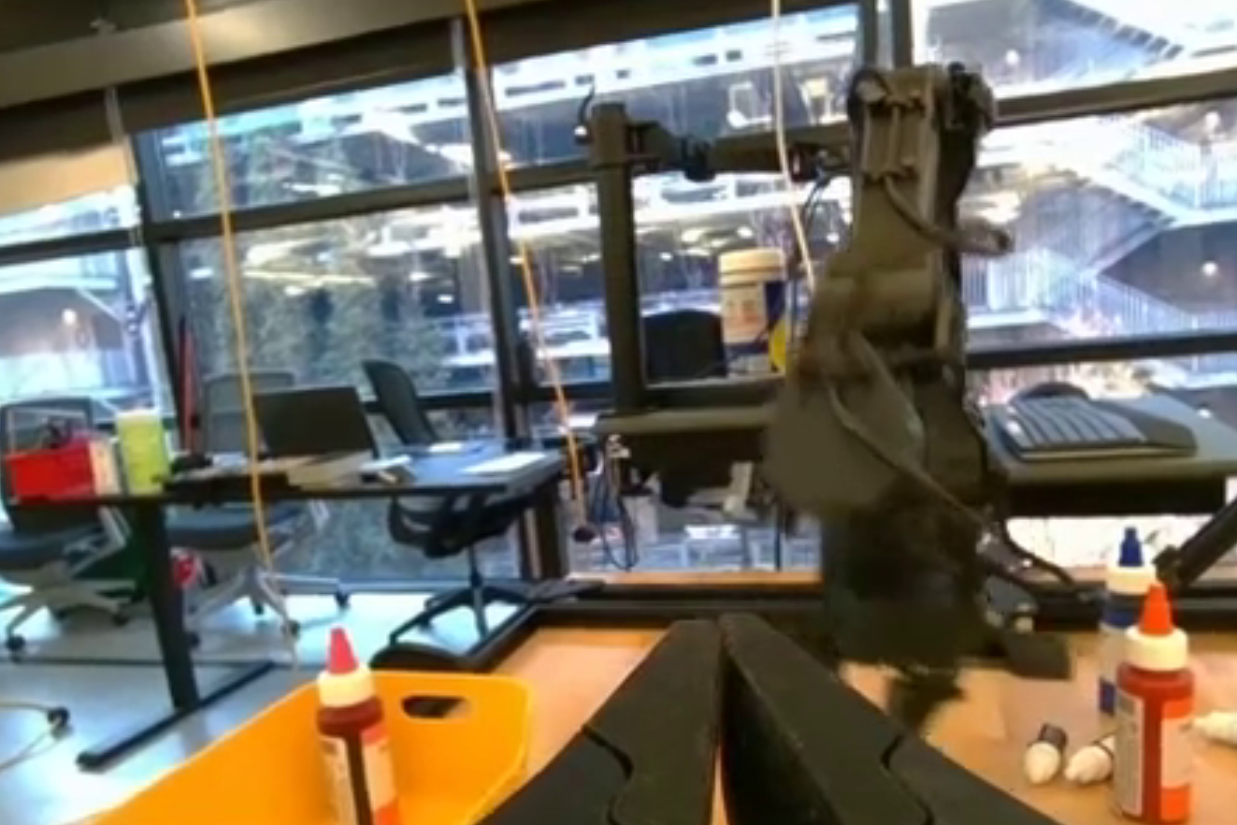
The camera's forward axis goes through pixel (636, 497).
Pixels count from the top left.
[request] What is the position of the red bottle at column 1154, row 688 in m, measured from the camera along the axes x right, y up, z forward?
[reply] (0.250, -0.093, 0.435)
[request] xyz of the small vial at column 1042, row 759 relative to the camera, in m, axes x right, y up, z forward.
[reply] (0.224, -0.145, 0.499)
